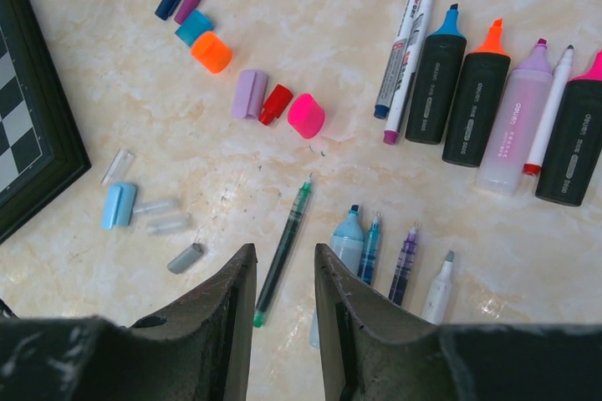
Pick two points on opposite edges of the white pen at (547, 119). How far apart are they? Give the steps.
True size ~ 8.8 cm
Endpoints: (530, 175), (570, 45)
Size in the image = sqrt((570 - 530)**2 + (175 - 45)**2) = 136 px
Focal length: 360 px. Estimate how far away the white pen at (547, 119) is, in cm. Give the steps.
Distance = focal length * true size / size in the image = 360 * 8.8 / 136 = 23.3 cm
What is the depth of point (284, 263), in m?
0.278
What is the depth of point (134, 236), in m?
0.336
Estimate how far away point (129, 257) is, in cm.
33.4
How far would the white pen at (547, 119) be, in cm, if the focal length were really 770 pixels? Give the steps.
Distance = focal length * true size / size in the image = 770 * 8.8 / 136 = 49.8 cm
